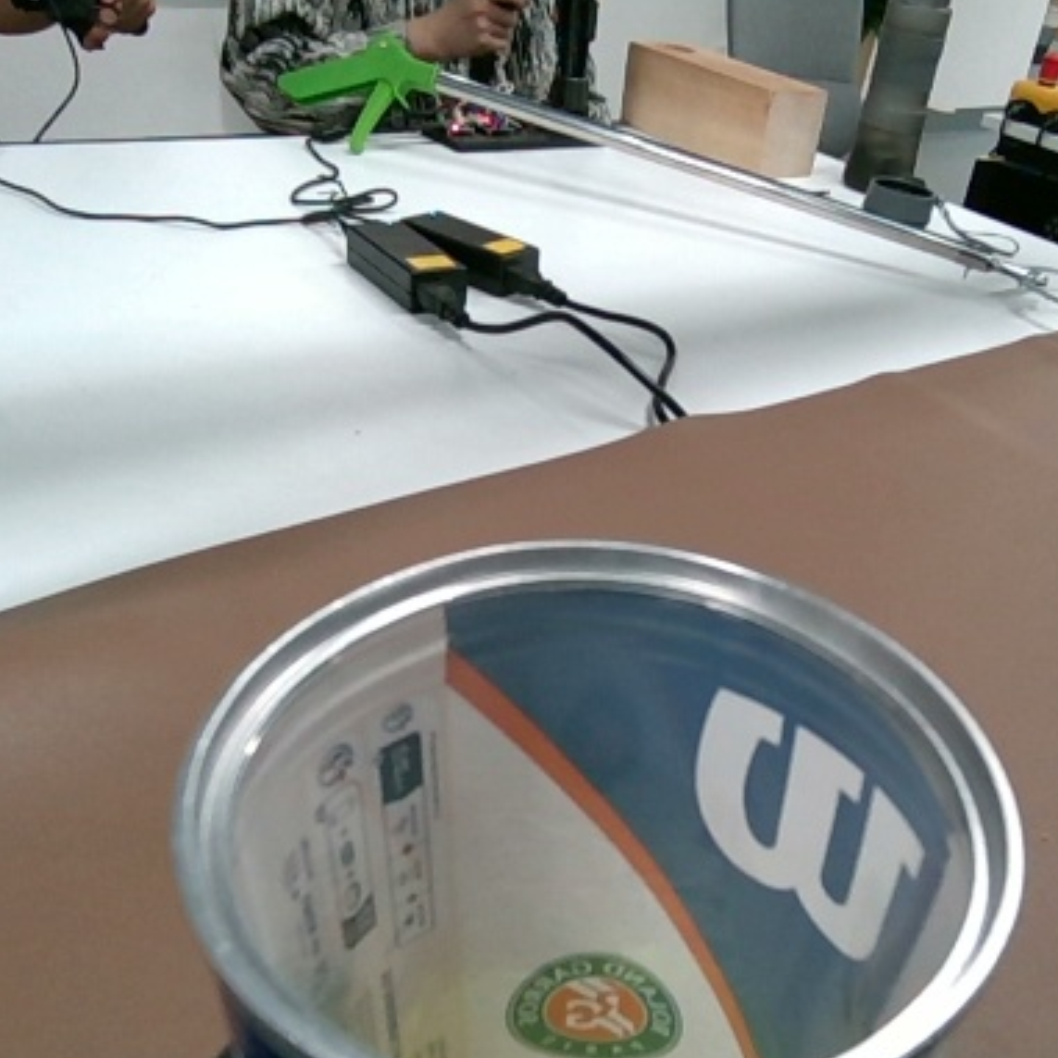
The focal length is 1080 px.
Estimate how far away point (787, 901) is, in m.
0.148
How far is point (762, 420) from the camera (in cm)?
64.4
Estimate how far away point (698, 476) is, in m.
0.576
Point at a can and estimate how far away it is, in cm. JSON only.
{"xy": [595, 862], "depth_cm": 16.0}
